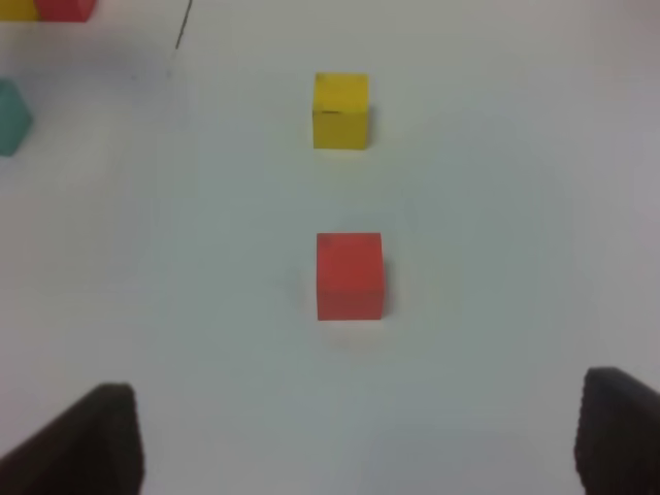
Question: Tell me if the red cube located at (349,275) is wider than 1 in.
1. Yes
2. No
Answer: 1

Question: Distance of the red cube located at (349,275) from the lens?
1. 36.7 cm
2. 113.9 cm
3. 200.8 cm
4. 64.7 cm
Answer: 1

